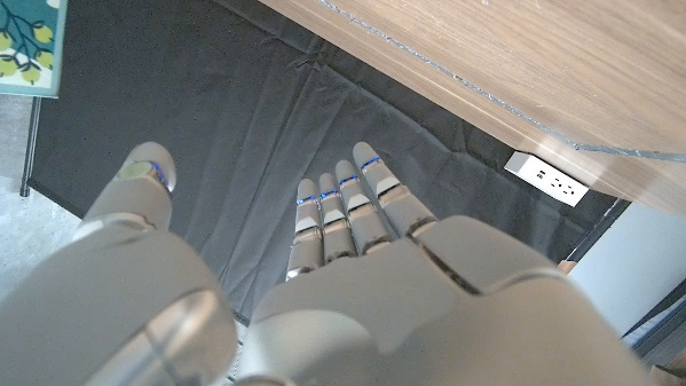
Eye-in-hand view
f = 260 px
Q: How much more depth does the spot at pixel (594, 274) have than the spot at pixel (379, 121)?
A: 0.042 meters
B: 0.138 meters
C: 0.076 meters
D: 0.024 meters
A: B: 0.138 meters
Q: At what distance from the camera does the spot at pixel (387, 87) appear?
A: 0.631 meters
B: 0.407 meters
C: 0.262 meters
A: A: 0.631 meters
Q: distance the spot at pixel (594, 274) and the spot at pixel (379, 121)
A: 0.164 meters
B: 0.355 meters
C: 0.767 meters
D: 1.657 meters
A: C: 0.767 meters
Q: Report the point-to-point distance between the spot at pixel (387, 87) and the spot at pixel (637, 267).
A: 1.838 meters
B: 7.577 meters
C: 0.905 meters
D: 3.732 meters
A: C: 0.905 meters
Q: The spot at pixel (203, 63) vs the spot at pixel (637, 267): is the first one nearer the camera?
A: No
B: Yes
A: B: Yes
